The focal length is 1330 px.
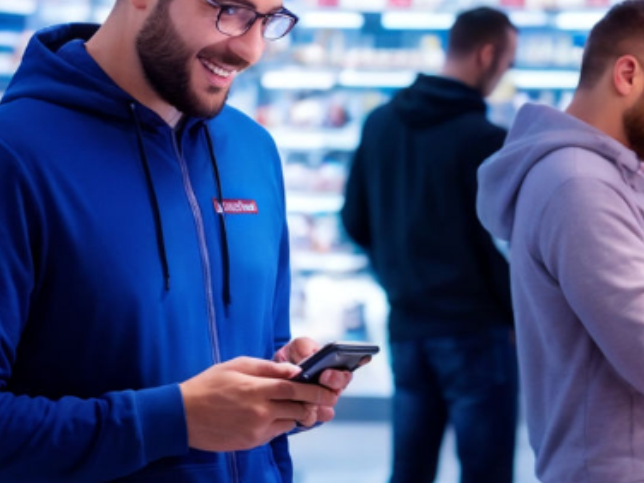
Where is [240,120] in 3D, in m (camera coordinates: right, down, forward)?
(-0.13, -0.19, 2.13)

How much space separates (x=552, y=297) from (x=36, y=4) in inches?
199

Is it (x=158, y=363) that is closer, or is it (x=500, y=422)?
(x=158, y=363)

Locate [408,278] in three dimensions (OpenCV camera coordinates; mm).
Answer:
(280, 119, 4382)

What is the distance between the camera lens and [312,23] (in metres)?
7.64

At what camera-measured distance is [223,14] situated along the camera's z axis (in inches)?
68.3

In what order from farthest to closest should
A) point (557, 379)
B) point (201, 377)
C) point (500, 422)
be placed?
point (500, 422) > point (557, 379) > point (201, 377)

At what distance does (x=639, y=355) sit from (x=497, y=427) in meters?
1.83

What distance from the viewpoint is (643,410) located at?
2626 millimetres

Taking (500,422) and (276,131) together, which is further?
(276,131)

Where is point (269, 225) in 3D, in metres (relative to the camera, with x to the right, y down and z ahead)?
(-0.08, -0.02, 2.02)

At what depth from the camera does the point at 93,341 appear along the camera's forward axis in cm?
171

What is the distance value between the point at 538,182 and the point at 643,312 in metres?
0.35

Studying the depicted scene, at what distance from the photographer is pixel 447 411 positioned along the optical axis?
176 inches

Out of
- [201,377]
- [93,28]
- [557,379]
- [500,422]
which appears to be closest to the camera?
[201,377]

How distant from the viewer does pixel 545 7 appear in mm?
7433

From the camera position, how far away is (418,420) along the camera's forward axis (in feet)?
14.5

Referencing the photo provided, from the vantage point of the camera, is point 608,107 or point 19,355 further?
point 608,107

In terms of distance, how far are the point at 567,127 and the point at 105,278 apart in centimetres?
134

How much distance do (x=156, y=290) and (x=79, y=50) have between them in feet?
1.24

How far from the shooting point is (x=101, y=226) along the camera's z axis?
5.64ft

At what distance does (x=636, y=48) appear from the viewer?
274cm

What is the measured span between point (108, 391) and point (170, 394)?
12cm
